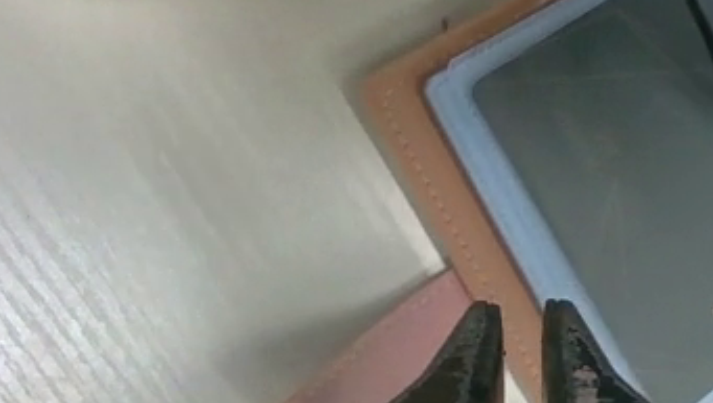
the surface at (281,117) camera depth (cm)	18.0
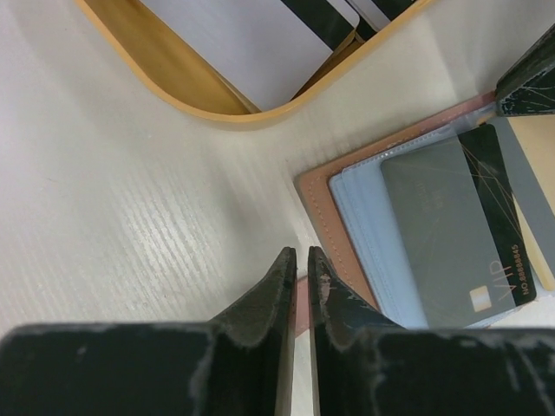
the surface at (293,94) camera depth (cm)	14.4
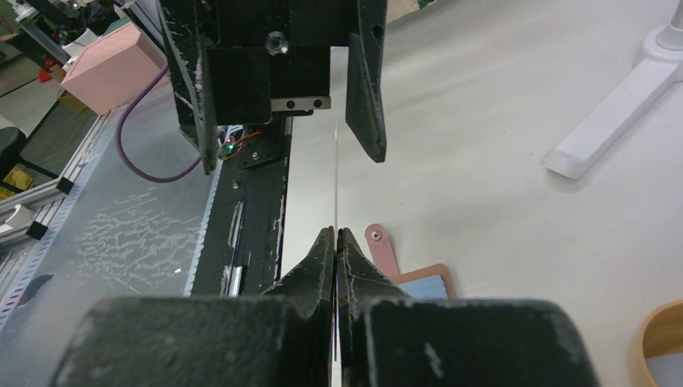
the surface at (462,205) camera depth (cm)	34.5
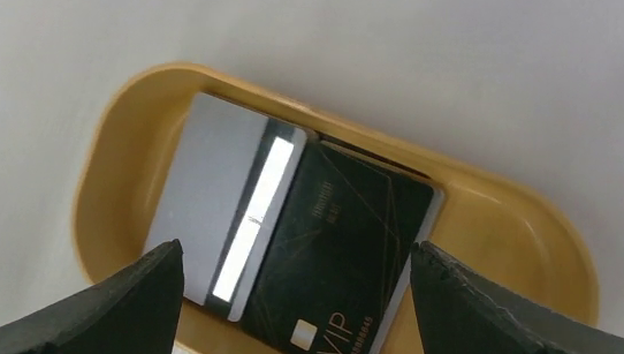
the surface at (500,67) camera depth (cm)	19.4
